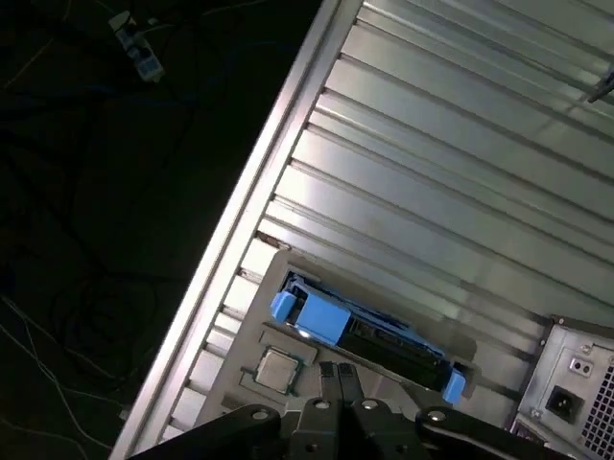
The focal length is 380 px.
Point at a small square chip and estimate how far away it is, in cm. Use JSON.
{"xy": [278, 369], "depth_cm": 35.0}
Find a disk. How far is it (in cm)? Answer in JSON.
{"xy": [384, 338], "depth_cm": 21.9}
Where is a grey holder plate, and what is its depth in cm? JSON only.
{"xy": [247, 331], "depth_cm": 36.2}
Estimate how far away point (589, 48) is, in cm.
39.3
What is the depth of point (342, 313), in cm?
21.4
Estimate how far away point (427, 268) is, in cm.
37.9
